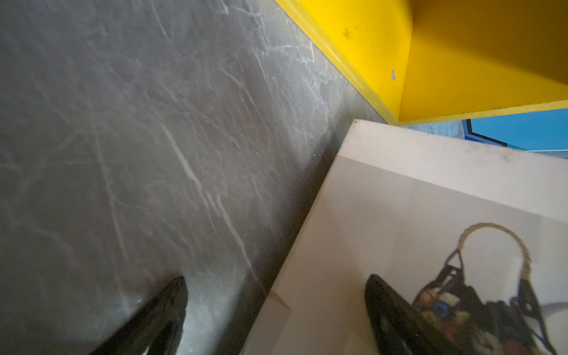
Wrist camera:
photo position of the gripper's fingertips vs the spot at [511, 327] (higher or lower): higher
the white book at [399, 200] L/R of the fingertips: right
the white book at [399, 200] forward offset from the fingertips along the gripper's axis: 0.031 meters
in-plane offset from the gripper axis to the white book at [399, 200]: 0.070 meters to the right, 0.026 meters up
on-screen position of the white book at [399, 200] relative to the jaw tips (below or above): above
